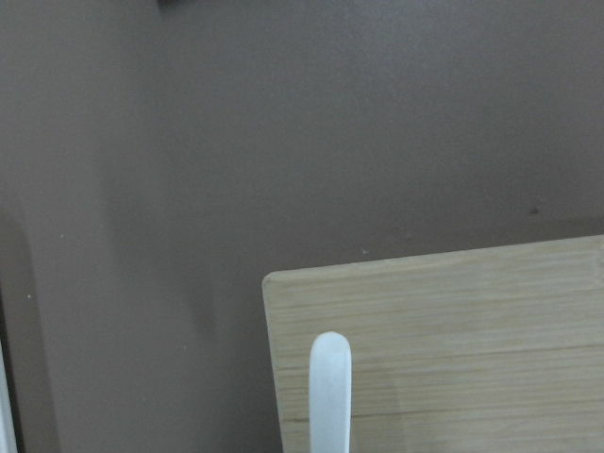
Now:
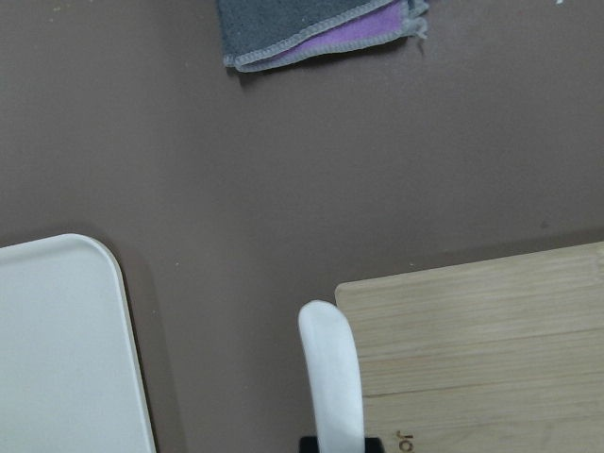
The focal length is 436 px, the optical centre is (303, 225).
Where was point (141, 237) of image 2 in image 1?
[16, 199]
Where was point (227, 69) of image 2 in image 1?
out of view
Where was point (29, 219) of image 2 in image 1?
out of view
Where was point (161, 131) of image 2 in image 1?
[50, 60]
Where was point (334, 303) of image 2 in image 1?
[263, 297]
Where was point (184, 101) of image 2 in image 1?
[81, 21]
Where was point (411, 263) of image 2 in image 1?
[364, 250]
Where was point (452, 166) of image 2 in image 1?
[423, 128]
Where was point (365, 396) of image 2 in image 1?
[294, 421]
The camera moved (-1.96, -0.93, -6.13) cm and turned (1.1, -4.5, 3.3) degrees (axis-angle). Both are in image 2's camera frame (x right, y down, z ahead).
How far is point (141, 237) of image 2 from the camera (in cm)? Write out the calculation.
Same point in image 1: (16, 199)
Lens distortion: small
Corrected for the turn = (16, 199) rotated by (-1.1, 4.5, -3.3) degrees = (62, 223)
Shift in x = 62 - 141 = -79 px
Pixels from centre = 62 - 303 = -241 px
Depth = (focal length * move right - pixels from centre * move ahead) / shift = (436 * (-1.96) - (-241) * (-6.13)) / (-79) = (-854.56 - 1477.33) / (-79) = -2331.89 / (-79) = 29.5 cm
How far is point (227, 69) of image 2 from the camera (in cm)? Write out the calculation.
Same point in image 1: out of view, so can't triangulate
Depth ≈ 28.0 cm
